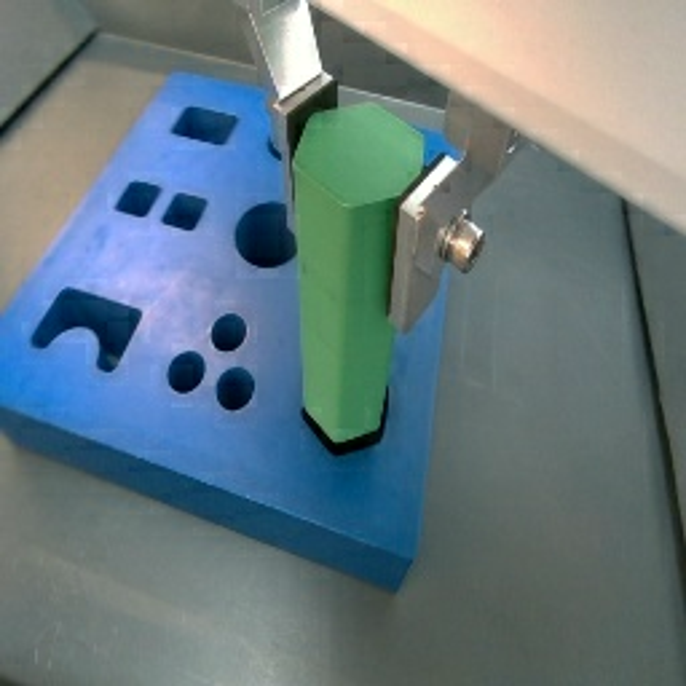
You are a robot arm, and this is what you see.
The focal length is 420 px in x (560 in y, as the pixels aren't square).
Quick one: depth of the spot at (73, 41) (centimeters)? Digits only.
42.9
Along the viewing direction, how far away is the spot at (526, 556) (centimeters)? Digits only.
22.1
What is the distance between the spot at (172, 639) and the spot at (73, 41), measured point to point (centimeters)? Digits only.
45.4
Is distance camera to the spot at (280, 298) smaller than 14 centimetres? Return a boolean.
False
